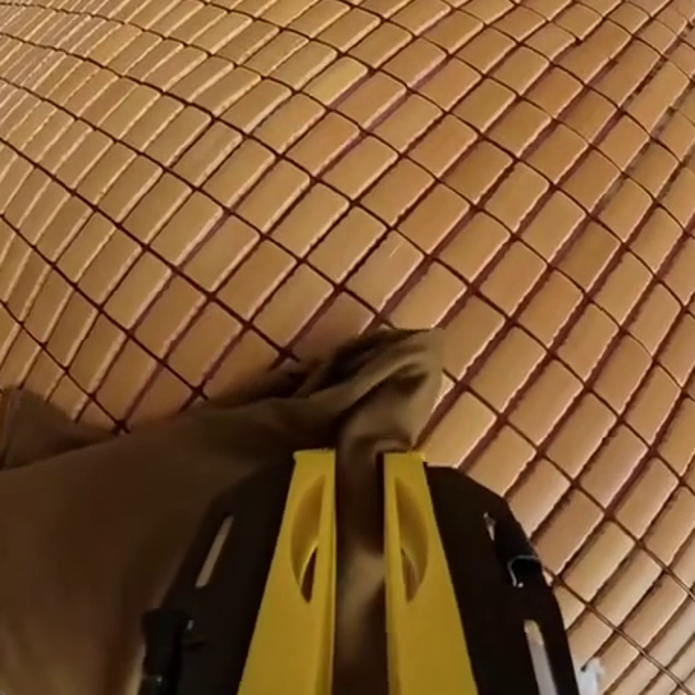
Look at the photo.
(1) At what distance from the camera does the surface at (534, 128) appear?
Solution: The surface at (534, 128) sits about 208 millimetres away.
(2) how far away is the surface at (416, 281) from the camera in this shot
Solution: Looks like 196 millimetres.
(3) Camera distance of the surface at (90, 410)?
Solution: Depth: 188 millimetres.
